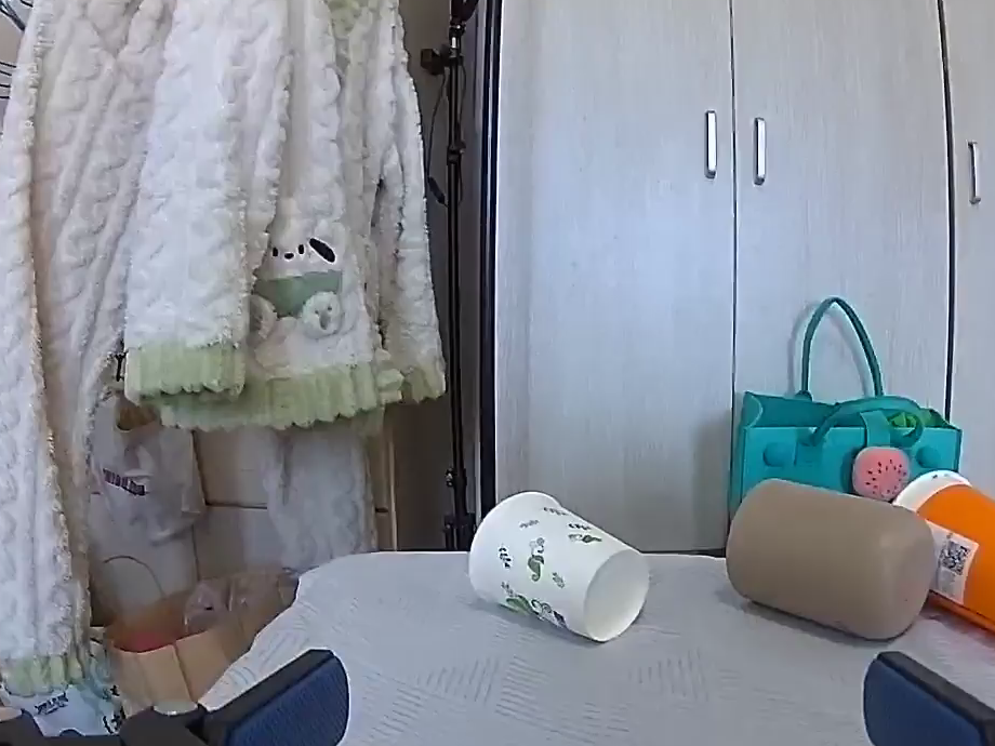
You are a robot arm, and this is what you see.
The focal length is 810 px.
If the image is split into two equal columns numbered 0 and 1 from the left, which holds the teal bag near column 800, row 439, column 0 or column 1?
column 1
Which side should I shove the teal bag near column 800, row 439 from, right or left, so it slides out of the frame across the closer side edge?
left
